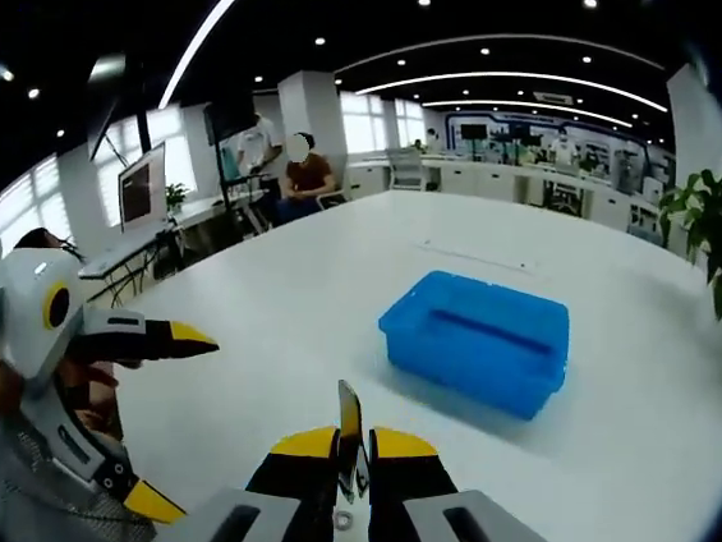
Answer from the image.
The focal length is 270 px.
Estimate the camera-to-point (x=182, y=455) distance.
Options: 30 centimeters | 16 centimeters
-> 16 centimeters
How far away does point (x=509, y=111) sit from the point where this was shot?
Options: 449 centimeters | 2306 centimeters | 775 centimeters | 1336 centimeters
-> 449 centimeters
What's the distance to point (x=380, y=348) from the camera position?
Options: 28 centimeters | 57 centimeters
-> 28 centimeters
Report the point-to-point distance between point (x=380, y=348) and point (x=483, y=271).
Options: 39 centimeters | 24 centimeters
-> 24 centimeters
